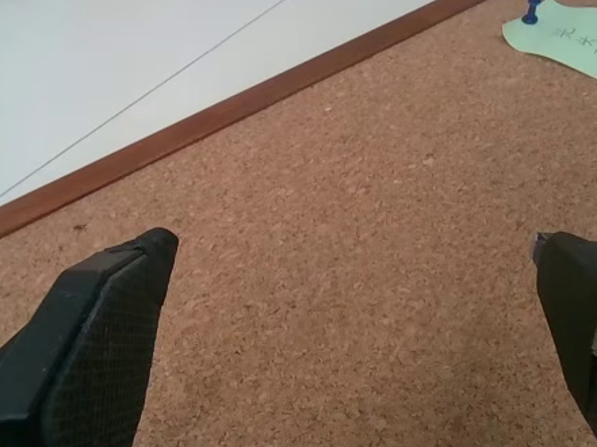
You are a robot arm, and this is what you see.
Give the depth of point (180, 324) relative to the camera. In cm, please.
18.0 cm.
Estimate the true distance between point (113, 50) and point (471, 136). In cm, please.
23.9 cm.
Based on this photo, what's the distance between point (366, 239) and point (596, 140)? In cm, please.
10.3 cm.
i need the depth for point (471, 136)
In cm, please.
22.0 cm.
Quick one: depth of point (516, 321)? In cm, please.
16.2 cm.
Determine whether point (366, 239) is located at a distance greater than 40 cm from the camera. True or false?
False.
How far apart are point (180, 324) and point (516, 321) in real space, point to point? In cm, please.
10.7 cm.
